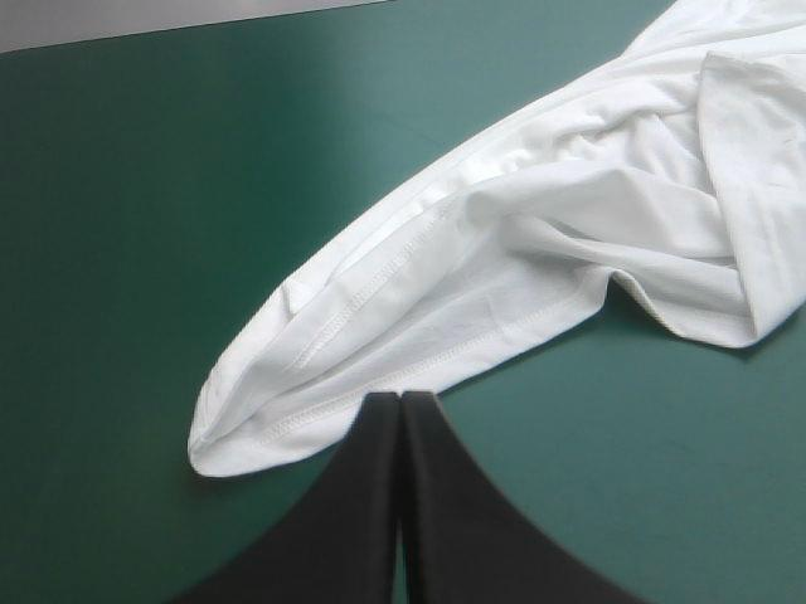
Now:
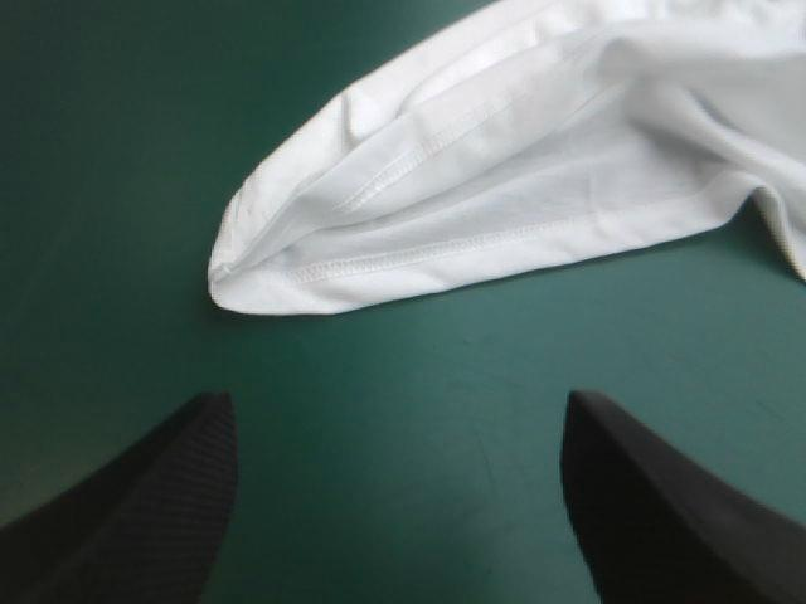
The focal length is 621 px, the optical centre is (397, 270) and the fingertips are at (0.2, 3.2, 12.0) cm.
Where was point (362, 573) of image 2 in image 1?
out of view
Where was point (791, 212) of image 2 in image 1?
[648, 286]
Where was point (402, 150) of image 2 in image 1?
[332, 312]
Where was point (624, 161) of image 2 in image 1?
[512, 283]
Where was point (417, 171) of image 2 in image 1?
[348, 326]
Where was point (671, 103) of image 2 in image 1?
[533, 231]
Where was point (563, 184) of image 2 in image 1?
[468, 310]
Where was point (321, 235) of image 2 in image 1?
[281, 398]
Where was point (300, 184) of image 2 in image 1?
[253, 357]
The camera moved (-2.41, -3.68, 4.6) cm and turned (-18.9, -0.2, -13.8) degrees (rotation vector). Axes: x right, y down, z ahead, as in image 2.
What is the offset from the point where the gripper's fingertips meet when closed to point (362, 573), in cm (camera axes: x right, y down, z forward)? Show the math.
In image 1: out of view, so can't triangulate
Depth by eye ≈ 20.0 cm
Right of the camera = (x - centre x) * depth / focal length = (362 - 397) * 20.0 / 621 = -1.1 cm
Down from the camera = (y - centre y) * depth / focal length = (573 - 270) * 20.0 / 621 = 9.8 cm
Offset = (right, down, depth) - fingertips = (-1.1, 9.8, 20.0) - (0.2, 3.2, 12.0) = (-1.3, 6.6, 8.0) cm
Would the fingertips close on that exact spot? no
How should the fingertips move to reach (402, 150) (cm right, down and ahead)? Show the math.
In image 1: (332, 312)
Lens distortion: small
With the camera's turn undone = (332, 312) rotated by (18.9, 0.2, 13.8) degrees = (349, 88)
Disparity in y = 88 - 150 = -62 px
Pixels from centre = 88 - 270 = -182 px
Depth = (focal length * move down - pixels from centre * move ahead) / disparity = (621 * (-3.68) - (-182) * 4.6) / (-62) = (-2285.28 - (-837.2)) / (-62) = -1448.08 / (-62) = 23.4 cm
Right of the camera = (x - centre x) * depth / focal length = (402 - 397) * 23.4 / 621 = 0.2 cm
Down from the camera = (y - centre y) * depth / focal length = (150 - 270) * 23.4 / 621 = -4.5 cm
Offset = (right, down, depth) - fingertips = (0.2, -4.5, 23.4) - (0.2, 3.2, 12.0) = (0.0, -7.7, 11.4) cm
Would the fingertips close on that exact spot? no
